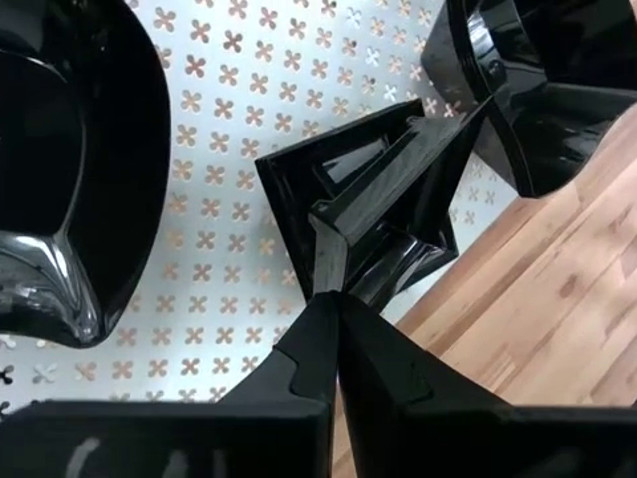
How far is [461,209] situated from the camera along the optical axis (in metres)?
0.204

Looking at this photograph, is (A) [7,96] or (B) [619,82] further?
(B) [619,82]

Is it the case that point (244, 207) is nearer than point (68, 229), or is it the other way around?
point (68, 229)

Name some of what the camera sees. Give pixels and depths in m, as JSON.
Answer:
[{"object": "small square black plate", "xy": [386, 199], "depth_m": 0.106}]

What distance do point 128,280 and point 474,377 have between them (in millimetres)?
405

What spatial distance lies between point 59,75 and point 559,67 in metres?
0.206

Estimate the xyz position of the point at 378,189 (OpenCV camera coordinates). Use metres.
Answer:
(0.015, -0.012, 0.109)

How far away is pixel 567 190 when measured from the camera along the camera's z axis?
0.471m

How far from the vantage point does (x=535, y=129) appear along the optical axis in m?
0.196

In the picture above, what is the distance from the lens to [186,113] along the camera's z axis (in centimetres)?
14.0

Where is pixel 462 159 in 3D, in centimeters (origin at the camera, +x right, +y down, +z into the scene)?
(4.1, -2.3, 12.6)

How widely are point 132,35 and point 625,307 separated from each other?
65.3 centimetres

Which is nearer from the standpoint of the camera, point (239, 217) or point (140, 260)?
point (140, 260)

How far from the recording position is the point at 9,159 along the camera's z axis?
11.0cm

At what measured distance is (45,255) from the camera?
4.42 inches

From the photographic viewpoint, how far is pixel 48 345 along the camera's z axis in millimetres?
128

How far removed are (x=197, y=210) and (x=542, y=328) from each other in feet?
1.500

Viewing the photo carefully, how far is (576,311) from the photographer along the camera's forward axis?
0.512 metres
